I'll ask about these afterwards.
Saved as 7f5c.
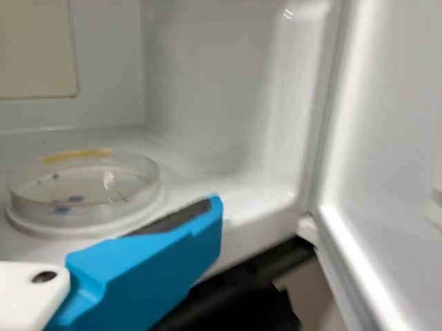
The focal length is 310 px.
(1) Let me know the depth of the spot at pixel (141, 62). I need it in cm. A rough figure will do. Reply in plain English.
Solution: 39 cm.
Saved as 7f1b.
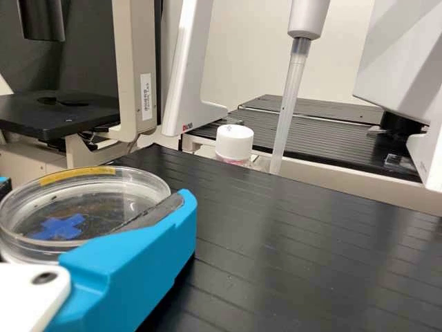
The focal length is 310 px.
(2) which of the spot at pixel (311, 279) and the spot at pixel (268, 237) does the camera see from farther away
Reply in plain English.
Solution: I think the spot at pixel (268, 237).
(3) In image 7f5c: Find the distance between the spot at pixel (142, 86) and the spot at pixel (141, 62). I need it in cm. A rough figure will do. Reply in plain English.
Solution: The distance is about 3 cm.
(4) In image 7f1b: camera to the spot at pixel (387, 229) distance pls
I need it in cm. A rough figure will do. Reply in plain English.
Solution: The camera is 21 cm from the spot at pixel (387, 229).
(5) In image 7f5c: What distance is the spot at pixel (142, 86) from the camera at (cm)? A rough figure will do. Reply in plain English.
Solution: Maybe 39 cm.
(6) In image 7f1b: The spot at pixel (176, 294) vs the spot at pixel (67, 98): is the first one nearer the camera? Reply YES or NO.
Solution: YES
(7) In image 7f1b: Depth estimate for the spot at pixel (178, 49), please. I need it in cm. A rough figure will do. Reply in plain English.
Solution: 35 cm.
